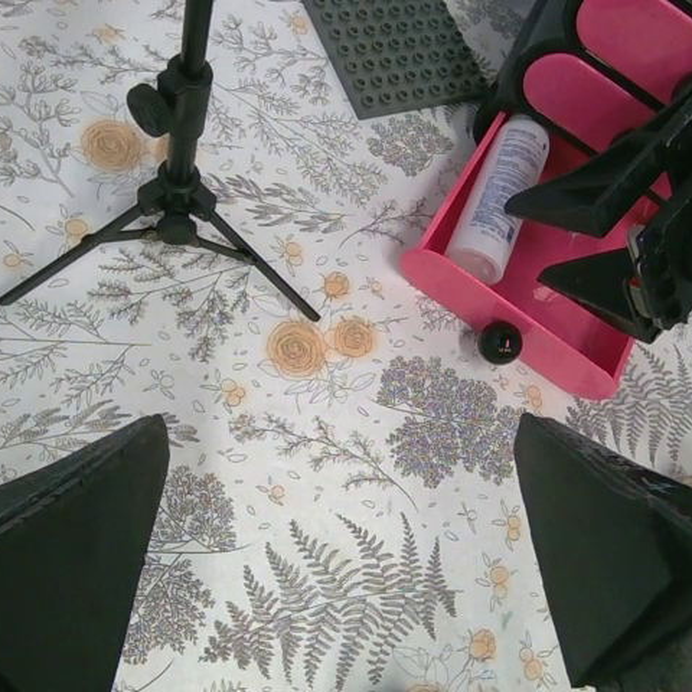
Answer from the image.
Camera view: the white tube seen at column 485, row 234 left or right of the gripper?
Confirmed: right.
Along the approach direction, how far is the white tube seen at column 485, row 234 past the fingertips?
About 9.8 in along the axis.
